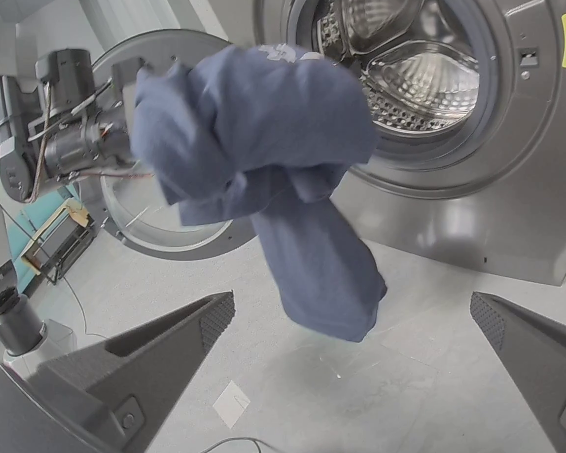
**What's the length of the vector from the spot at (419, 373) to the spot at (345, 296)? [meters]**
0.30

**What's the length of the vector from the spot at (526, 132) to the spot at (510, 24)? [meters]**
0.13

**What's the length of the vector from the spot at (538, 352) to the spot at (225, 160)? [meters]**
0.18

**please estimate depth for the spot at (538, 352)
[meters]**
0.05

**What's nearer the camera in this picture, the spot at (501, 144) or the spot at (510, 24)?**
spot at (510, 24)

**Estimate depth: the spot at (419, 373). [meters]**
0.43

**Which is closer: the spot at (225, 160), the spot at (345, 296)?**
spot at (225, 160)

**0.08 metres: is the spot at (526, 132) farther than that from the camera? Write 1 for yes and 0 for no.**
1

